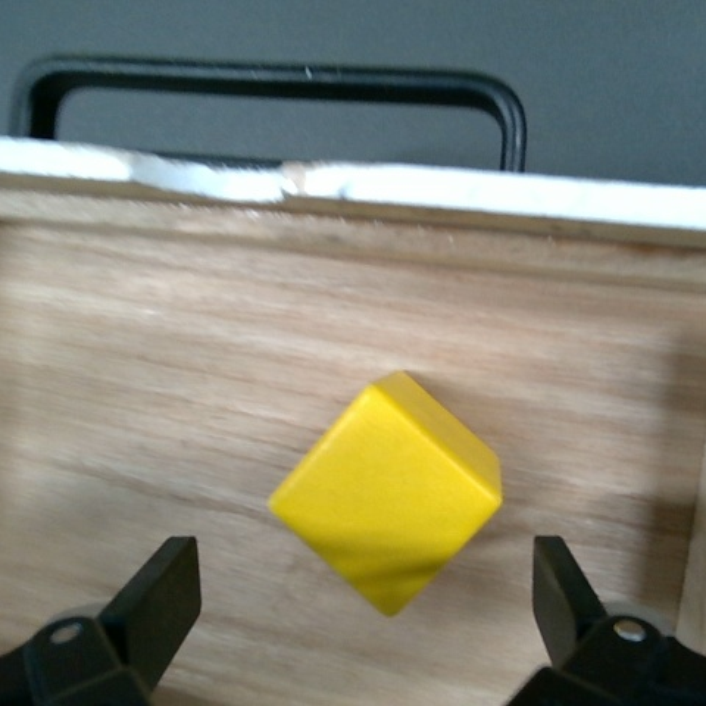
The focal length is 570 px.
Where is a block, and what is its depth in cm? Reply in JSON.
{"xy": [389, 493], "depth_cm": 15.2}
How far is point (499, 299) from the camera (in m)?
0.196
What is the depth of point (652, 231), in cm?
13.3
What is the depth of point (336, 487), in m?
0.154
